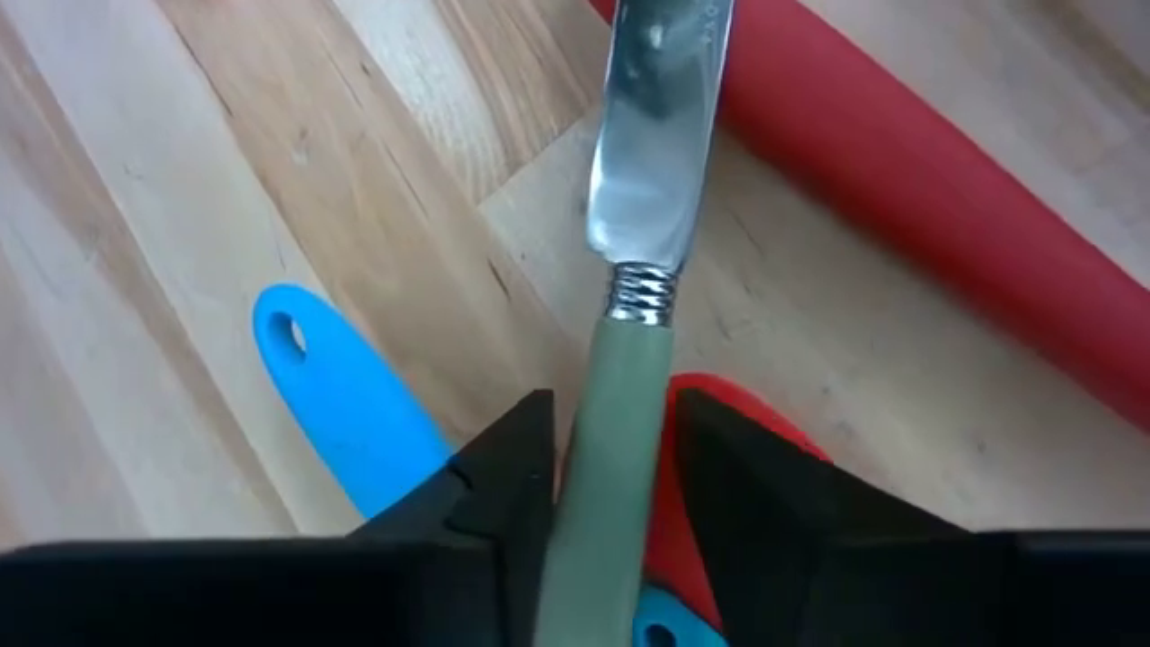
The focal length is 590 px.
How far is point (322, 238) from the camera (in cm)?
14.1
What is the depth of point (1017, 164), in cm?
9.5
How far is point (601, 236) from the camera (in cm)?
9.9
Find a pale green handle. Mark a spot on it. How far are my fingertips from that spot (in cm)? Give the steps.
Where the fingertips would meet: pixel (630, 424), depth ≈ 10.9 cm
Pale green handle: pixel (593, 572), depth ≈ 9.1 cm
Ahead = object depth − fingertip depth = 9.1 − 10.9 = -1.8 cm
Right of the fingertips ≈ -0.7 cm
Down from the fingertips ≈ 2.0 cm
Distance = √(ahead² + right² + down²) = √((-1.8)² + (-0.7)² + 2.0²) = 2.8 cm
